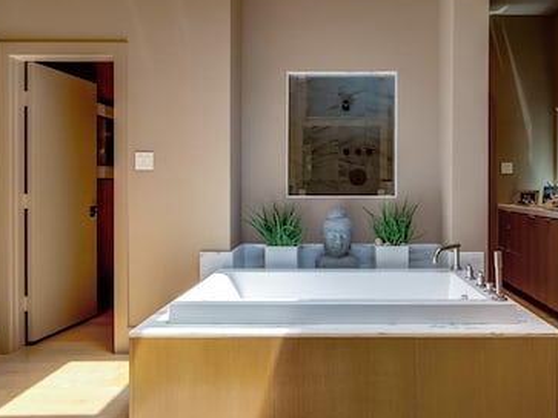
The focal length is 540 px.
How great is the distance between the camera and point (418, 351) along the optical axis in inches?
80.2

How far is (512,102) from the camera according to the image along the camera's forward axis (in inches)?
195

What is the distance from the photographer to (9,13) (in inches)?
136

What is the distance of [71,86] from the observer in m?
4.01

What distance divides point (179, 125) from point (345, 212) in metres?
1.19

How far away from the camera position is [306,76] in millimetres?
3619

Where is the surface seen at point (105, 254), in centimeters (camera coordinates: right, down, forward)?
(-145, 38, 482)

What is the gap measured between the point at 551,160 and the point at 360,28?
260cm

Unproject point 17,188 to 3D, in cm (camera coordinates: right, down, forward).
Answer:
(-159, -13, 355)

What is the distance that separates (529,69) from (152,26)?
11.7ft

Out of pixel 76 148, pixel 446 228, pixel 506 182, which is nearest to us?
pixel 446 228

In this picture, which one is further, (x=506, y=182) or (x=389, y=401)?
(x=506, y=182)

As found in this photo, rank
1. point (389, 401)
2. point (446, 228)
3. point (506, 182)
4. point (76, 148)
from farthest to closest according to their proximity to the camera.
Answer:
point (506, 182)
point (76, 148)
point (446, 228)
point (389, 401)

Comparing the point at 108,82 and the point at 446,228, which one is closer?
the point at 446,228

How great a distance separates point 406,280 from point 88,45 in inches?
94.1

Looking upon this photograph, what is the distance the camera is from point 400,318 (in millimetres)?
2163

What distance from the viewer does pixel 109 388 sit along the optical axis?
283 centimetres

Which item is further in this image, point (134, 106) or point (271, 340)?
point (134, 106)

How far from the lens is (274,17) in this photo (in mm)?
3616

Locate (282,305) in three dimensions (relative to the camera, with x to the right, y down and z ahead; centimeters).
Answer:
(2, 39, 222)

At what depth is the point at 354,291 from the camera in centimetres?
310

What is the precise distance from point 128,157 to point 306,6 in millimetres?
1526

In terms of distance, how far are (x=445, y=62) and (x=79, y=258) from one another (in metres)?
2.94
